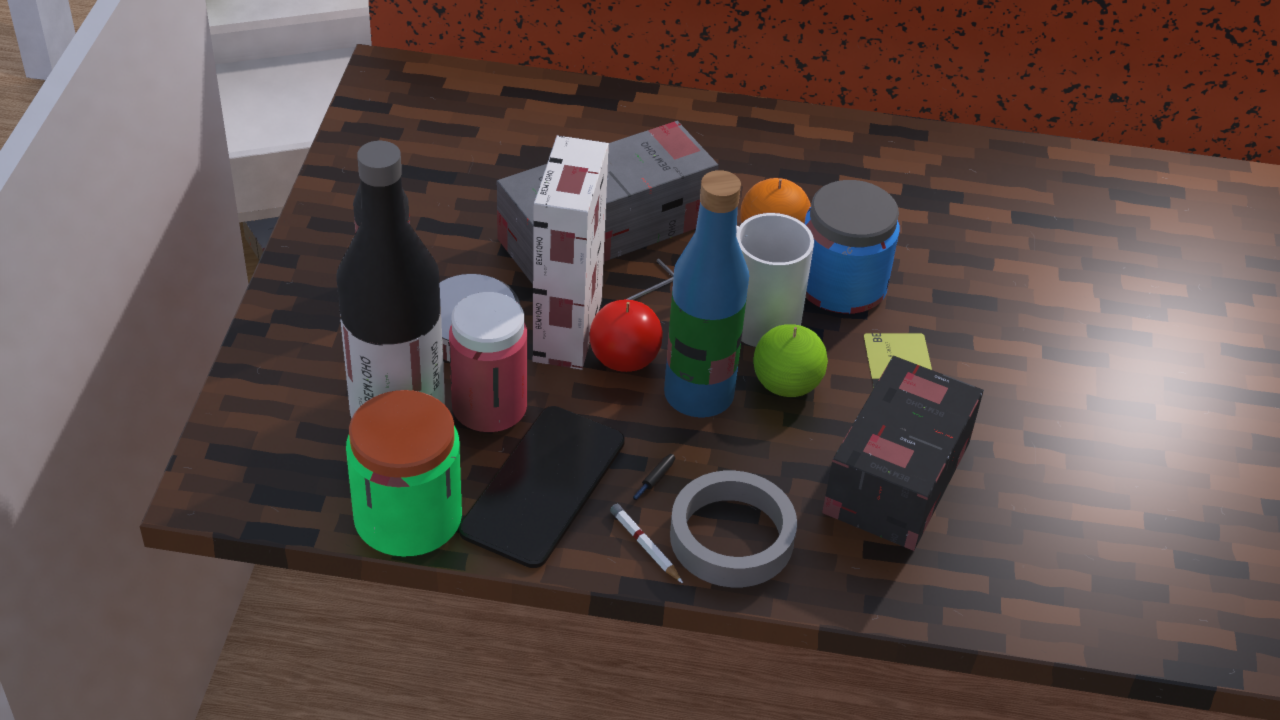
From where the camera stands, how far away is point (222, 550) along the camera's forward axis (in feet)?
4.558

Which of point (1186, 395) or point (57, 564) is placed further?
point (57, 564)

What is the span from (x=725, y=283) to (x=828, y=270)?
0.189 m

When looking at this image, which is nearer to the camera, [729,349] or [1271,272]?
[729,349]

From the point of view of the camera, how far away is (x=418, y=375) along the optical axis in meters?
1.356

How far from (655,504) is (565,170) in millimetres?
278

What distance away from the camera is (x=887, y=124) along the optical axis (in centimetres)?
177.8

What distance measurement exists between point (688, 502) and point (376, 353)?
270 mm

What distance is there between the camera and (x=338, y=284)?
1311mm

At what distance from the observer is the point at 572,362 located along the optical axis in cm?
151.6

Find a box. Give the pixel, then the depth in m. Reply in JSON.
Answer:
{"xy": [568, 250], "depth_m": 1.424}

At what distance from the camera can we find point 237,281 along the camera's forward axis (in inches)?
81.90

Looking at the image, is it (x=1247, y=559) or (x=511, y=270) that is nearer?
(x=1247, y=559)

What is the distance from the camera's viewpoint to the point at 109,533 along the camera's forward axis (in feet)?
5.834

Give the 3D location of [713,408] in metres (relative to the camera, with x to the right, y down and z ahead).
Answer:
(0.062, 0.041, 1.484)

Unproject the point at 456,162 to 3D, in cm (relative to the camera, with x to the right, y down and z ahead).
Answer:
(-17.6, -19.0, 170.5)

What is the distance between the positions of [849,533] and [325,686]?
3.302 ft

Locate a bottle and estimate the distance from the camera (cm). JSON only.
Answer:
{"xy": [388, 291], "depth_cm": 129.1}

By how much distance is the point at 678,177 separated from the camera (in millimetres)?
1595
